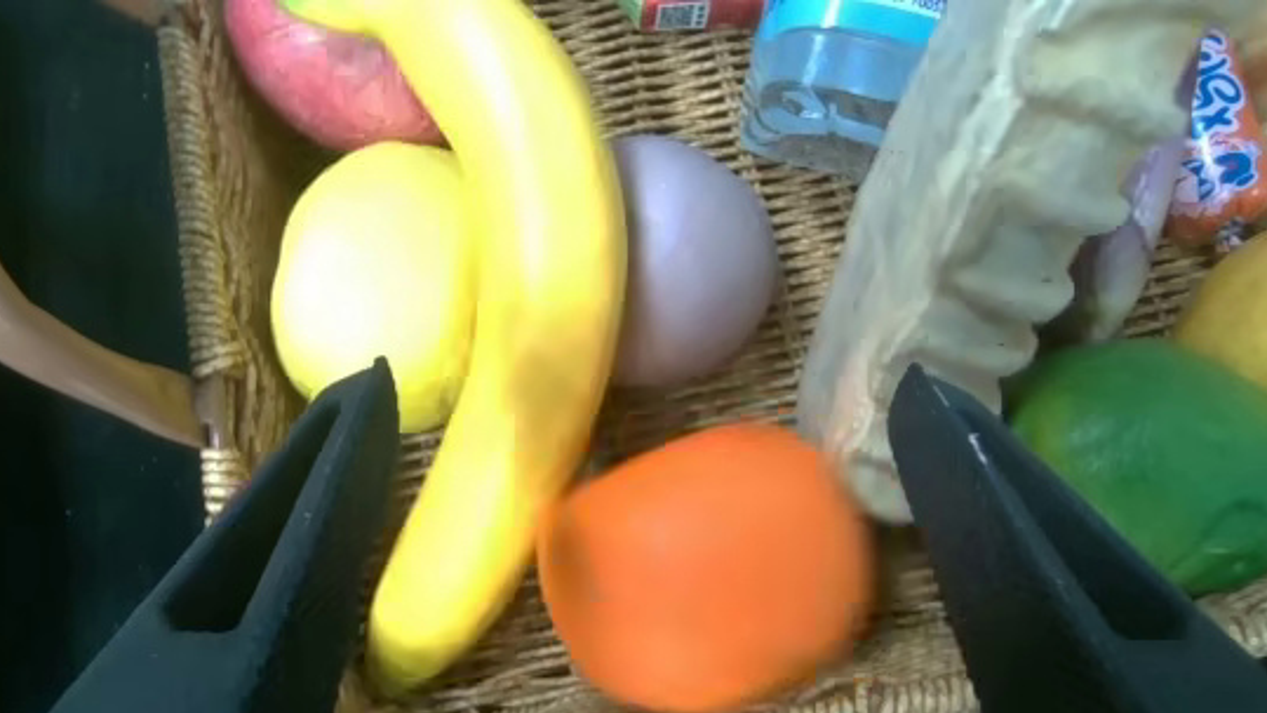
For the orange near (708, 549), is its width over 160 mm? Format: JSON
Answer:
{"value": false}
